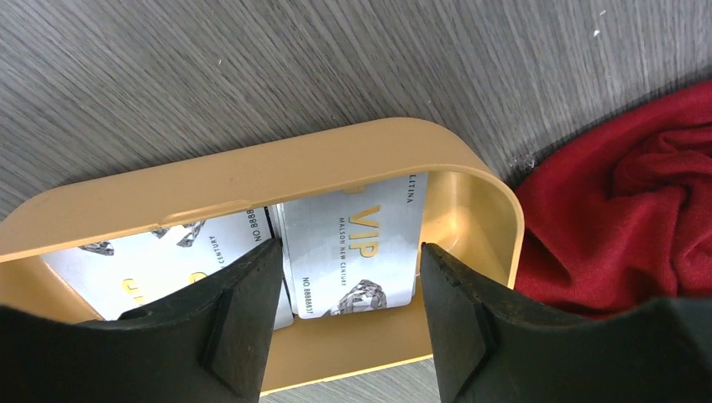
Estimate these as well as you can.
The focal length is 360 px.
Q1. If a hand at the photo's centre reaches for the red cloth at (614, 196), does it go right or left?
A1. right

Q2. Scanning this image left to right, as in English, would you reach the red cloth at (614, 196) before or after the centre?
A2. after

